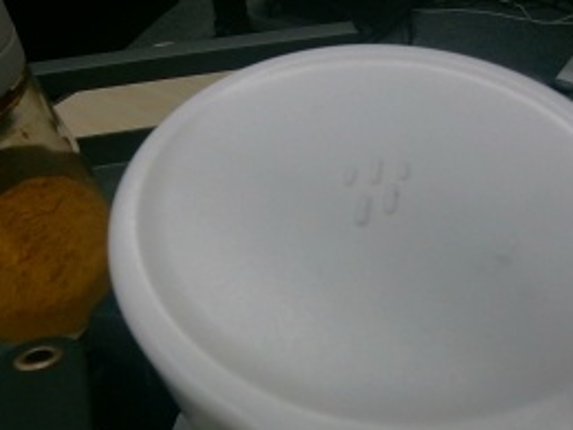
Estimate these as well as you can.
1. Looking at this photo, what's the depth of the spot at pixel (x=294, y=417)? Give it in inches. Roughly is fine.
approximately 2 inches
2. Camera-to-white lid at (x=395, y=252) range? Give it in inches. Roughly is fine. Don't guess: give unknown if it isn't shown.
approximately 3 inches
3. distance from camera to the spot at pixel (x=360, y=272)? Give it in inches. Roughly is fine.
approximately 3 inches
